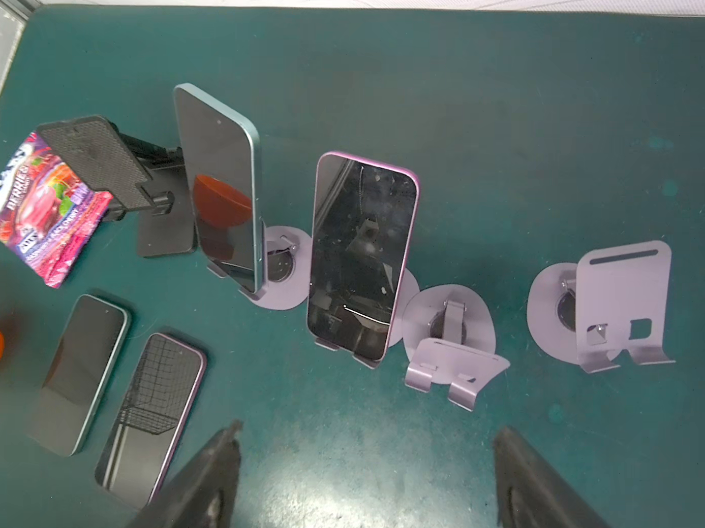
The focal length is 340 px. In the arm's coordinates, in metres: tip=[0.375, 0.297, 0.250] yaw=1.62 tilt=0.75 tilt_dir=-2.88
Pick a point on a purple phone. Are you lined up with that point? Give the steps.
Purple phone: pixel (367, 194)
Spot straight below the gripper: (409, 382)
Offset right in the picture: about -0.016 m
Offset up in the picture: about 0.115 m
Picture right, in the arm's axes = (cos(yaw), sin(yaw)) = (cos(1.62), sin(1.62)) = (-0.049, 0.999)
Picture up, in the arm's axes = (-sin(yaw), cos(yaw)) = (-0.999, -0.049)
Move = offset right * picture right + offset up * picture up = -0.016 * (-0.049, 0.999) + 0.115 * (-0.999, -0.049) = (-0.114, -0.022) m
New position = tip + move = (0.375, 0.297) + (-0.114, -0.022) = (0.261, 0.275) m
Distance to move = sqrt((-0.114)^2 + (-0.022)^2) = 0.116 m
Lined up (within 0.02 m)? 0.116 >= 0.02, so no
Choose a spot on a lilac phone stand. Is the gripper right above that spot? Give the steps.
Lilac phone stand: pixel (604, 295)
Spot straight below the gripper: (409, 382)
Offset right in the picture: about 0.136 m
Offset up in the picture: about 0.056 m
Picture right, in the arm's axes = (cos(yaw), sin(yaw)) = (cos(1.62), sin(1.62)) = (-0.049, 0.999)
Picture up, in the arm's axes = (-sin(yaw), cos(yaw)) = (-0.999, -0.049)
Move = offset right * picture right + offset up * picture up = 0.136 * (-0.049, 0.999) + 0.056 * (-0.999, -0.049) = (-0.063, 0.133) m
New position = tip + move = (0.375, 0.297) + (-0.063, 0.133) = (0.312, 0.430) m
Distance to move = sqrt((-0.063)^2 + 0.133^2) = 0.147 m
Lined up (within 0.02 m)? 0.147 >= 0.02, so no
